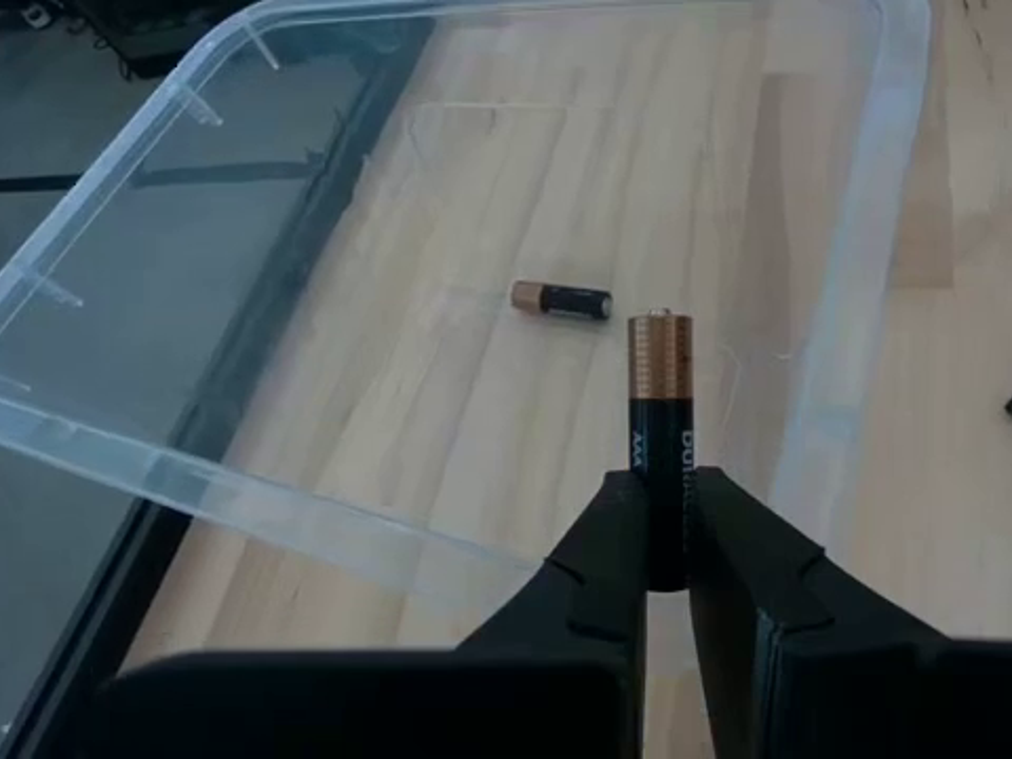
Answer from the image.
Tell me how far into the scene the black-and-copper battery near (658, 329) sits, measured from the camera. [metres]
0.111
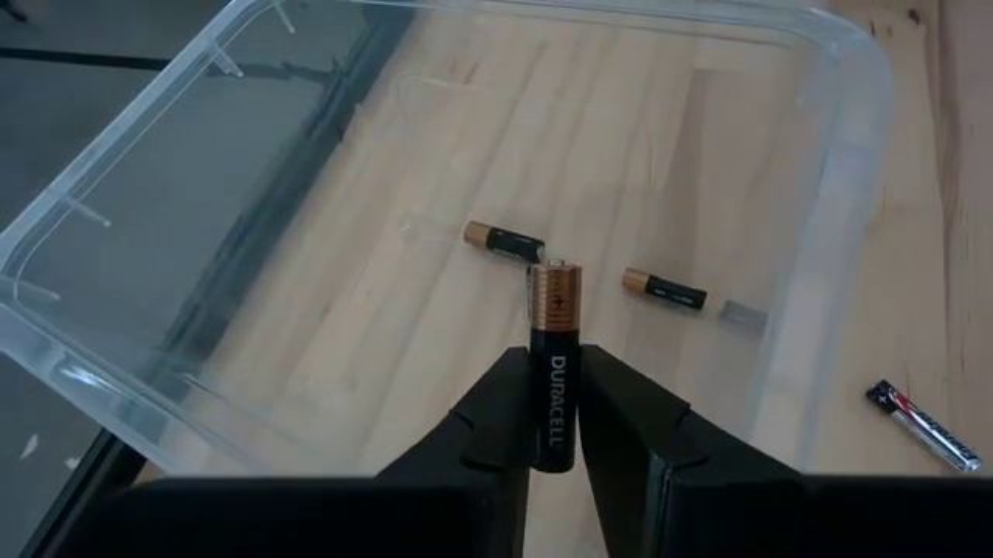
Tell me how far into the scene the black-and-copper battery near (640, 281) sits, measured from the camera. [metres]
0.268
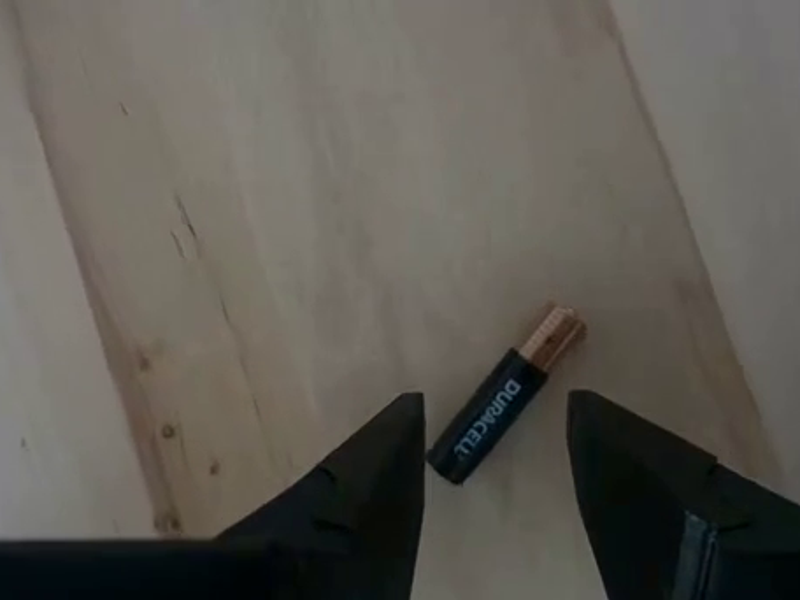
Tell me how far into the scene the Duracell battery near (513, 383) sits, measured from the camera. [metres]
0.120
